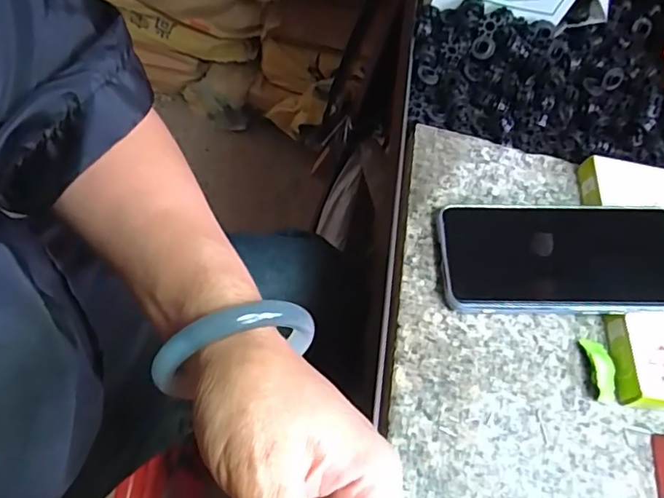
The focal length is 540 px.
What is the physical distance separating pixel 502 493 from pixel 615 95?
1.160ft

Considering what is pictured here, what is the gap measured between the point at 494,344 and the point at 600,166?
17.1 centimetres

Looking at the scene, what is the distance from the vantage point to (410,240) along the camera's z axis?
1.186 ft

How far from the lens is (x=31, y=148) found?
266 millimetres

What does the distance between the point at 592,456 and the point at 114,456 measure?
36.4 centimetres

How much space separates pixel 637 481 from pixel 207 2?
118.9 cm

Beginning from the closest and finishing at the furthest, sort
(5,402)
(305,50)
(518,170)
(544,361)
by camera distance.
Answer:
(5,402) < (544,361) < (518,170) < (305,50)

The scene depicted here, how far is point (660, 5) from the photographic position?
519 mm

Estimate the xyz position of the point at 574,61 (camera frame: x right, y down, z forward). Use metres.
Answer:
(0.204, -0.158, 0.468)

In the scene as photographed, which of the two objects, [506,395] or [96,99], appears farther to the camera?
[506,395]

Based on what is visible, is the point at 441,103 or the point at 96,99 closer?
the point at 96,99

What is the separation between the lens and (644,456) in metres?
0.327

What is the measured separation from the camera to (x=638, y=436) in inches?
13.05

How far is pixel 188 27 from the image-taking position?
4.041 feet

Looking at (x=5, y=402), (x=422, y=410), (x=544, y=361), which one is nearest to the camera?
(x=5, y=402)

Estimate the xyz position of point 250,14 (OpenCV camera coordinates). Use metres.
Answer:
(-0.178, -0.511, 1.182)

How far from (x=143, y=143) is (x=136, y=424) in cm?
28.3

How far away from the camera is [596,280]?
0.347 m

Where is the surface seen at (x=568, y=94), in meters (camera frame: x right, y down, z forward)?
(0.194, -0.128, 0.457)

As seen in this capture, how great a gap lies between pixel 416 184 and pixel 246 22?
966 mm

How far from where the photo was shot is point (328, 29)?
43.90 inches

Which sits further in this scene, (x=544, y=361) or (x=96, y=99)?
(x=544, y=361)

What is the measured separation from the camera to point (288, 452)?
0.580ft
